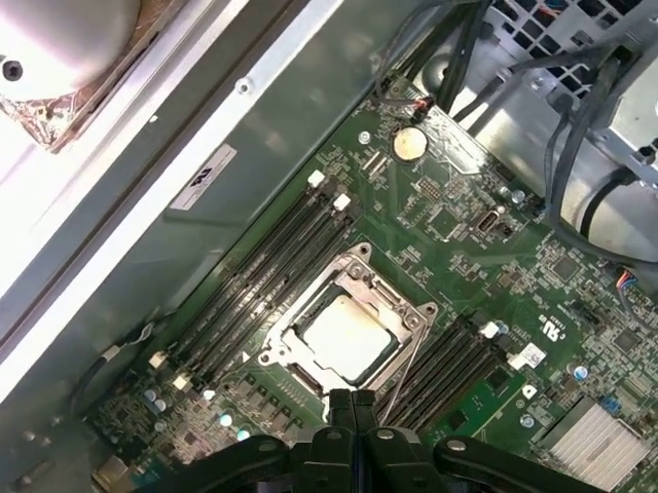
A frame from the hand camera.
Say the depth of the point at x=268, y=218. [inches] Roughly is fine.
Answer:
It's 10 inches away.
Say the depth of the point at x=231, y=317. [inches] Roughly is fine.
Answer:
It's 10 inches away.
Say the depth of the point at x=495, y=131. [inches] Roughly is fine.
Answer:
It's 10 inches away.
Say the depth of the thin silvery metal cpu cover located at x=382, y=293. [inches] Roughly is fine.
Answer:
It's 10 inches away.
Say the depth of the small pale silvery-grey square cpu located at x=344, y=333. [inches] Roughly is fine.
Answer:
It's 10 inches away.
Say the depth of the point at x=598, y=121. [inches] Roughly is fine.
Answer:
It's 7 inches away.
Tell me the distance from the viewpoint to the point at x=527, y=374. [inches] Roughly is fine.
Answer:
The point at x=527, y=374 sits about 10 inches away.
